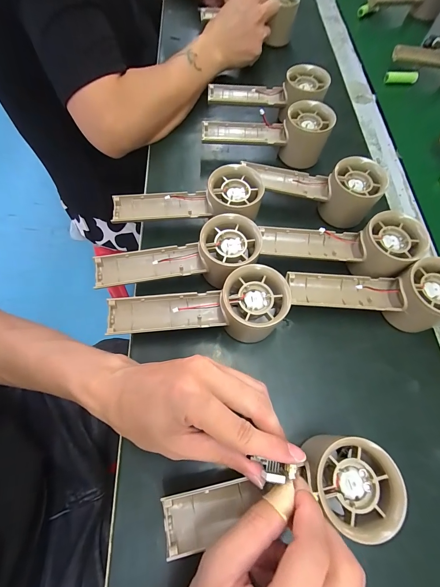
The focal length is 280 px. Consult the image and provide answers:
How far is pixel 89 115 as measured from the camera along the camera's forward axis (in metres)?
0.313

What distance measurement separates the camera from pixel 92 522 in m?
0.345

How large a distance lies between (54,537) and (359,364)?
410 mm

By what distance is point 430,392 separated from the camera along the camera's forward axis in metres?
0.260

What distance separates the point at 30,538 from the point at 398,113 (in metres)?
0.840

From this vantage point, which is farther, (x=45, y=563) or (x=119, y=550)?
(x=45, y=563)

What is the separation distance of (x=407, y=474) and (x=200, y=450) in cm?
18.0

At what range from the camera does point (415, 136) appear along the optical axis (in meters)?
0.555

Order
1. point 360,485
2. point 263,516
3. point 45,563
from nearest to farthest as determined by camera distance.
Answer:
point 263,516 → point 360,485 → point 45,563

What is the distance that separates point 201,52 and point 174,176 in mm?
169

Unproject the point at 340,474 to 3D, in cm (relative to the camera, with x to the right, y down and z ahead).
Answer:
(8.2, 12.4, 19.3)

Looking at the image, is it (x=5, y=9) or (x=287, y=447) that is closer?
(x=287, y=447)

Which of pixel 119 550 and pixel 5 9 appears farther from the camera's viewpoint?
pixel 5 9

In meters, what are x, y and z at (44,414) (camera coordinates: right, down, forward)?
(-0.235, 0.162, 0.373)

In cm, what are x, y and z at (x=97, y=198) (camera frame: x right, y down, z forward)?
(-27.4, -21.3, 62.0)

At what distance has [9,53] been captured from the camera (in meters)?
0.375

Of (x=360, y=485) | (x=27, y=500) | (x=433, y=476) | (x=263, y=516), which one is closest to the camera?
(x=263, y=516)

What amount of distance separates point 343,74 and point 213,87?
0.235 meters

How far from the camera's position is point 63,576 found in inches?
12.60

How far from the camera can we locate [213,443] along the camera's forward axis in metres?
0.183

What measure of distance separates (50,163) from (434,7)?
32.32 inches

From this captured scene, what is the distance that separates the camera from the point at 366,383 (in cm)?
26.1

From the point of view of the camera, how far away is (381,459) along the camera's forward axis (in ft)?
0.621
